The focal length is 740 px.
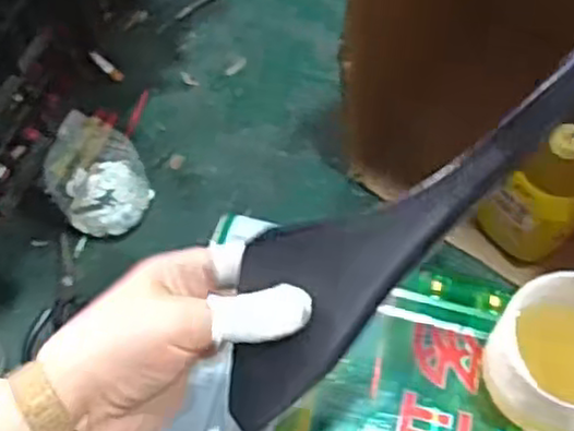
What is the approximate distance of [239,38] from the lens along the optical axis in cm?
101.8

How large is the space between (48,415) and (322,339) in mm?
120

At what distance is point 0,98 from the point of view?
832 mm

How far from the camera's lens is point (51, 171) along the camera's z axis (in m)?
0.911

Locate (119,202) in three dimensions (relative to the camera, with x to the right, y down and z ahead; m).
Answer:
(-0.200, -0.016, 0.885)

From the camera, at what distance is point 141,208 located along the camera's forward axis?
2.941 feet

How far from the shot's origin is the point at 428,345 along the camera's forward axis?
0.580 meters

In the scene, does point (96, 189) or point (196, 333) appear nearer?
point (196, 333)

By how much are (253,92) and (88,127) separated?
22.6 cm

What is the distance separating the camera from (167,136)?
977 millimetres

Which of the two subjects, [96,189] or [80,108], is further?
[80,108]

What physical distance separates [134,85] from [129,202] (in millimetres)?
267

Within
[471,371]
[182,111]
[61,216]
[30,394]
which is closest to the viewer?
[30,394]

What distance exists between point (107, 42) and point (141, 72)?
0.078 metres

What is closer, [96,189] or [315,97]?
[96,189]

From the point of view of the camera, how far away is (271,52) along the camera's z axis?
1027mm

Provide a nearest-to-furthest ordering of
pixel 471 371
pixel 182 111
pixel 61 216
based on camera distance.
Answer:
pixel 471 371
pixel 61 216
pixel 182 111

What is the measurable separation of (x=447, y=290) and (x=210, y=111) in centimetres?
48.5

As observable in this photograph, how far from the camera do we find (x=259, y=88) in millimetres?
1016

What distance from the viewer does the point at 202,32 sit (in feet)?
3.402

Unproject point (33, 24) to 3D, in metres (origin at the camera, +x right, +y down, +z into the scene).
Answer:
(-0.293, -0.220, 0.843)

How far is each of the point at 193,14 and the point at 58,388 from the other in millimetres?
826

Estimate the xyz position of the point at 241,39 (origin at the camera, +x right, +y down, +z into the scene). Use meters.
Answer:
(-0.063, -0.244, 1.019)
